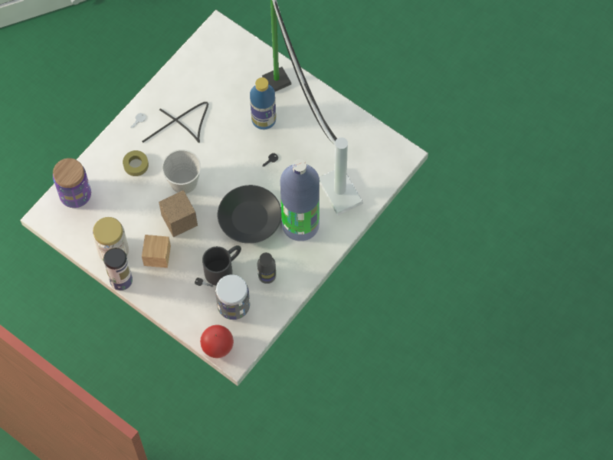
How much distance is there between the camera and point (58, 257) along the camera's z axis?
4596mm

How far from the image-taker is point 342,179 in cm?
376.5

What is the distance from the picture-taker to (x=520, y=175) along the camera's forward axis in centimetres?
469.3

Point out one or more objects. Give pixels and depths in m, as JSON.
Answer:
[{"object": "bottle", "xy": [299, 201], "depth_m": 3.609}]

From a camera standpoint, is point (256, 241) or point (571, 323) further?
point (571, 323)

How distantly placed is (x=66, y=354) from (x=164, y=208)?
2.895ft

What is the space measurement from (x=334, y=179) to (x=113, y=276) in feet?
1.837

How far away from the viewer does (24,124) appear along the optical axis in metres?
4.768

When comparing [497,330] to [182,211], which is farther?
[497,330]

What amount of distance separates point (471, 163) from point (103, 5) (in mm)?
1215

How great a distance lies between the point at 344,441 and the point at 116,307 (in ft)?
2.429

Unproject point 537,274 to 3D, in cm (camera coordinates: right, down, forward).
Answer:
(64.7, 12.6, 456.7)

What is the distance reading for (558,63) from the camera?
4.845 meters

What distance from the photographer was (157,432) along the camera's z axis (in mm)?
4386

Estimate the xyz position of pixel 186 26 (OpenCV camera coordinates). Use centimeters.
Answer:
(-36.1, -61.2, 490.2)

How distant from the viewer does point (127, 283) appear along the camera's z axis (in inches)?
147.04

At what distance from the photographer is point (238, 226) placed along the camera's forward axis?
12.537 feet

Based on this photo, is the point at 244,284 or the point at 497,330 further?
the point at 497,330
